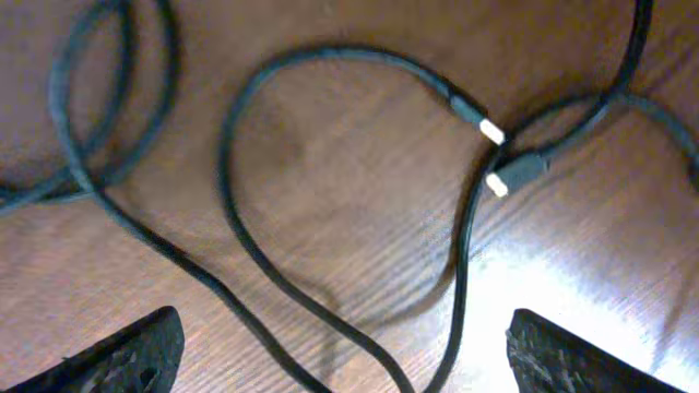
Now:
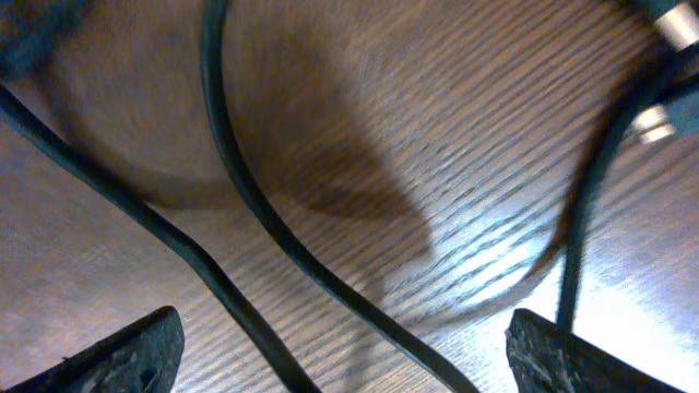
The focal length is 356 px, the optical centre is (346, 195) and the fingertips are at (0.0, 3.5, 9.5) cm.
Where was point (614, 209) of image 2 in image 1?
[484, 239]
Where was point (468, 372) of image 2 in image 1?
[402, 360]
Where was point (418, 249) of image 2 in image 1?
[360, 273]
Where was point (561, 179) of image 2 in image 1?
[448, 222]
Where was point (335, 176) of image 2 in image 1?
[303, 230]
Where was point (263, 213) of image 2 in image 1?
[258, 257]
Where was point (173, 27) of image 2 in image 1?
[199, 150]
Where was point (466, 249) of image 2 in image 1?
[393, 271]
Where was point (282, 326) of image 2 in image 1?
[275, 332]
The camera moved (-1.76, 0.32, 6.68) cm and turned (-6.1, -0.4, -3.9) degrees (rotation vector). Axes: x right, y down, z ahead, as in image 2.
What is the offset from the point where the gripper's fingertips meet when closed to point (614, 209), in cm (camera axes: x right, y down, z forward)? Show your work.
In image 1: (484, 239)
Lens distortion: small
With the camera's turn undone = (484, 239) rotated by (6.1, 0.4, 3.9) degrees = (484, 210)
Disparity in x = 484 - 614 = -130 px
Pixels from centre = 484 - 346 = 138 px
Depth = (focal length · move right - pixels from centre · move ahead) / disparity = (356 · (-1.76) - 138 · 6.68) / (-130) = (-626.56 - 921.84) / (-130) = -1548.4 / (-130) = 11.9 cm
Right of the camera = (x - centre x) · depth / focal length = (614 - 346) · 11.9 / 356 = 9.0 cm
Down from the camera = (y - centre y) · depth / focal length = (209 - 195) · 11.9 / 356 = 0.5 cm
From the fingertips = (right, down, depth) - fingertips = (9.0, 0.5, 11.9) - (0.0, 3.5, 9.5) = (9.0, -3.0, 2.4) cm
Between the fingers? no
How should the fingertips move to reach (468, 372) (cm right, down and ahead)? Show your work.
In image 1: (402, 360)
Lens distortion: small
With the camera's turn undone = (402, 360) rotated by (6.1, 0.4, 3.9) degrees = (392, 319)
Disparity in x = 392 - 468 = -76 px
Pixels from centre = 392 - 346 = 46 px
Depth = (focal length · move right - pixels from centre · move ahead) / disparity = (356 · (-1.76) - 46 · 6.68) / (-76) = (-626.56 - 307.28) / (-76) = -933.84 / (-76) = 12.3 cm
Right of the camera = (x - centre x) · depth / focal length = (468 - 346) · 12.3 / 356 = 4.2 cm
Down from the camera = (y - centre y) · depth / focal length = (372 - 195) · 12.3 / 356 = 6.1 cm
From the fingertips = (right, down, depth) - fingertips = (4.2, 6.1, 12.3) - (0.0, 3.5, 9.5) = (4.2, 2.6, 2.8) cm
Between the fingers? no
